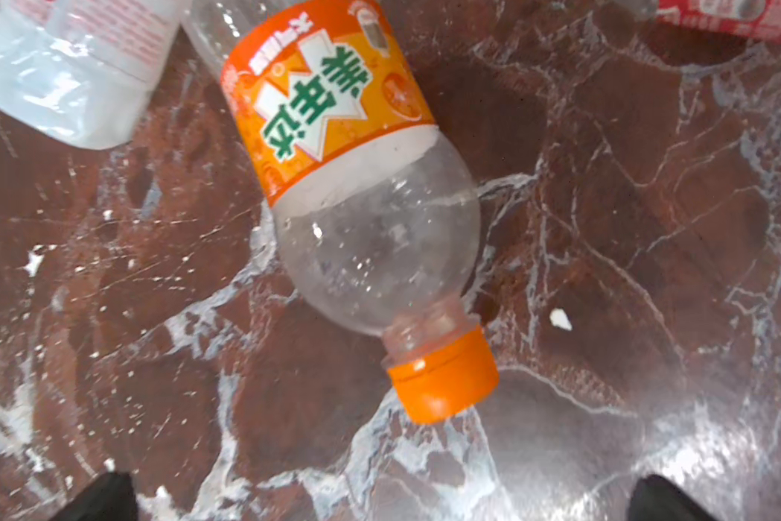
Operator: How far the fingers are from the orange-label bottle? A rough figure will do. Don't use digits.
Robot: four inches
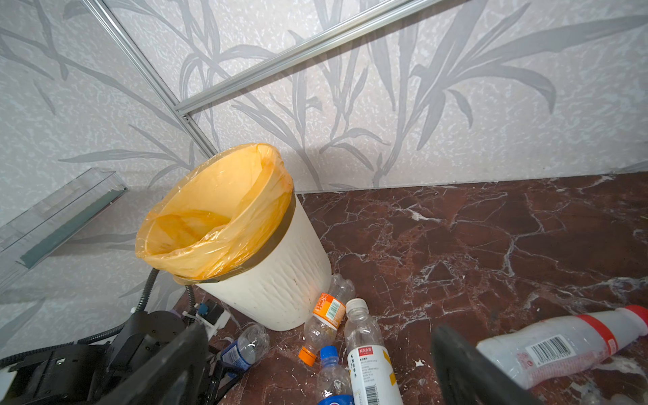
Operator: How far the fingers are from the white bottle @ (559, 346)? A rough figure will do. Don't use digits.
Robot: fourteen inches
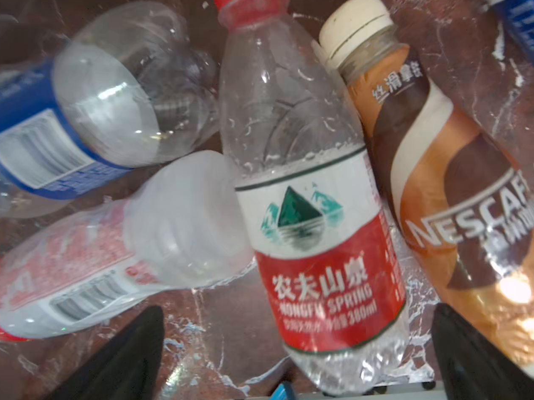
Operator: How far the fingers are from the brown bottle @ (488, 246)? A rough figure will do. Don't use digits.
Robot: three inches
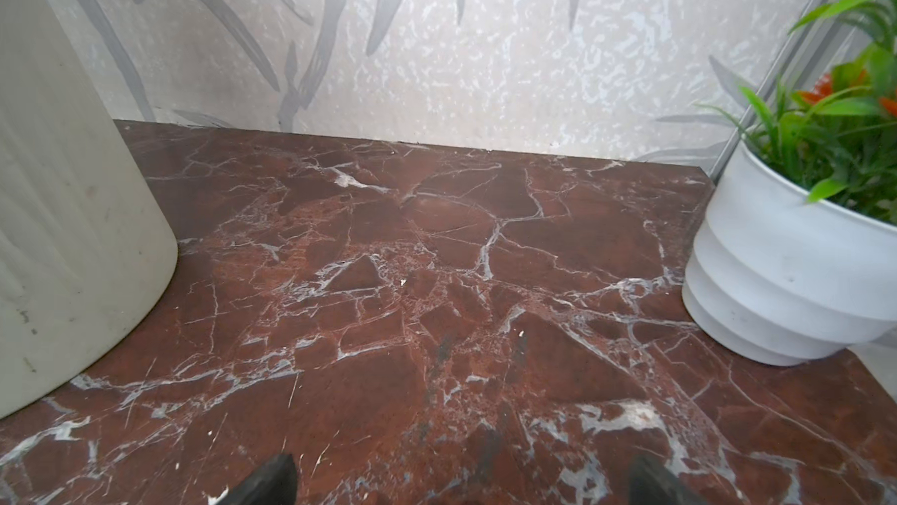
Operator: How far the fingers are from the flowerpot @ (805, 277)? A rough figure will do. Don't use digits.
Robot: eight inches
